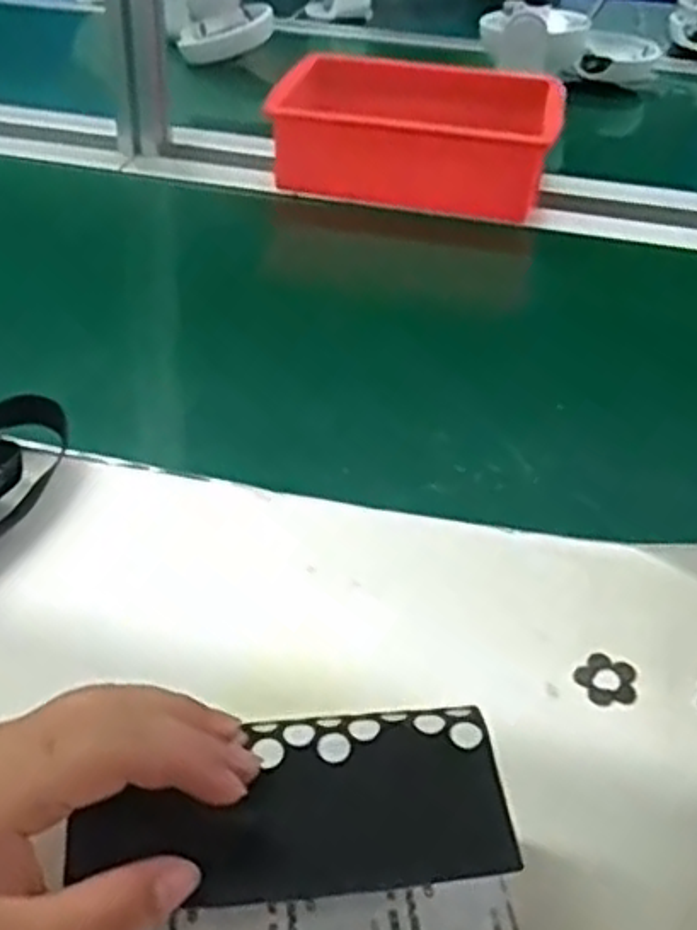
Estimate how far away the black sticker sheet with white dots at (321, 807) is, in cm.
29.6
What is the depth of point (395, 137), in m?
0.840
